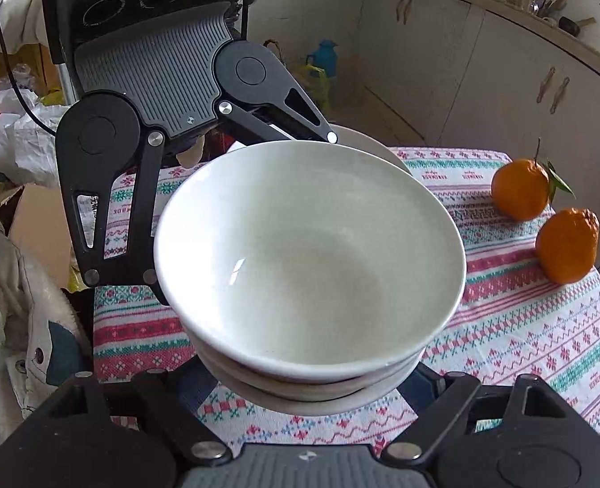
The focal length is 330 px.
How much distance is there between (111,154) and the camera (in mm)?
127

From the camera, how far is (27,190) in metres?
0.622

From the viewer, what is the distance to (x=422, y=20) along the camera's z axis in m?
1.139

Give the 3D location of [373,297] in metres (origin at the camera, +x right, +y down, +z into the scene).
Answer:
(0.030, 0.021, 0.131)

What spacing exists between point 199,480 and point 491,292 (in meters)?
0.320

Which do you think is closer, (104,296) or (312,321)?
(312,321)

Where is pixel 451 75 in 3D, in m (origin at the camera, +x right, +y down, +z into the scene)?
(0.597, -0.694, 1.113)

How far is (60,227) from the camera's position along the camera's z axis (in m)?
0.623

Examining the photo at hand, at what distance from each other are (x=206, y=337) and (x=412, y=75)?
1586mm

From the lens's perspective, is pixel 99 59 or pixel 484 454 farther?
pixel 99 59

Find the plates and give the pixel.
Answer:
(363, 143)

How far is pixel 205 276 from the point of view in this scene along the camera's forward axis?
4.76 inches

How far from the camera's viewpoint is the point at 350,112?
1.685 m

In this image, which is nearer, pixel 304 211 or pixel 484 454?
pixel 484 454

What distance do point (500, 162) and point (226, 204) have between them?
487 mm

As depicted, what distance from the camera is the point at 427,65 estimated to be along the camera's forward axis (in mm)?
1216

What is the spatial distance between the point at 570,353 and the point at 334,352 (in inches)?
12.15

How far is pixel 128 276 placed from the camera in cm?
13.6
